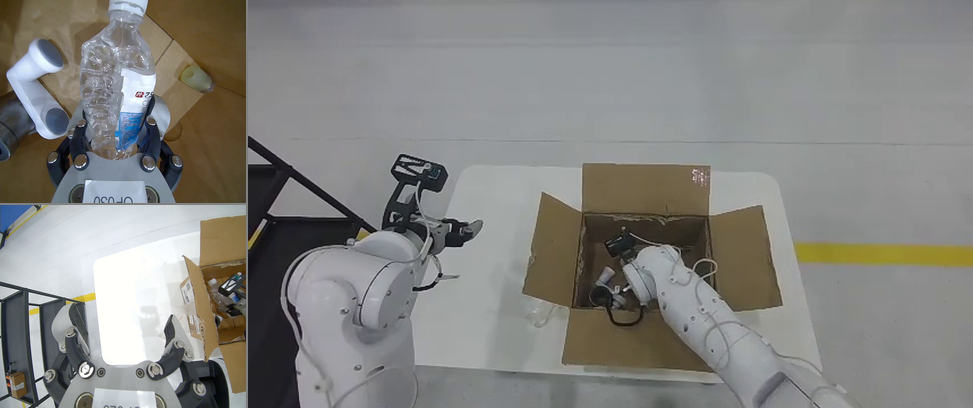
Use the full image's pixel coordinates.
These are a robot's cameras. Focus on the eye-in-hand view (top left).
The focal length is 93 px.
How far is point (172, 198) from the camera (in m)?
0.044
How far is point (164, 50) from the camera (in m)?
0.112
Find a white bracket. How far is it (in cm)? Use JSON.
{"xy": [34, 81], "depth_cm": 10.1}
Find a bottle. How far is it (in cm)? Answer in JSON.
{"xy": [115, 86], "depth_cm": 7.9}
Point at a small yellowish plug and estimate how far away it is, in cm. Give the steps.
Position in the image: (196, 79)
Edges: (191, 87), (205, 72)
Size in pixels = sqrt((205 - 191)^2 + (87 - 72)^2) = 21 px
Real size ≈ 2.6 cm
Depth = focal length * real size / size in pixels = 93 * 2.6 / 21 = 11.5 cm
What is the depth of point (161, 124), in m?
0.082
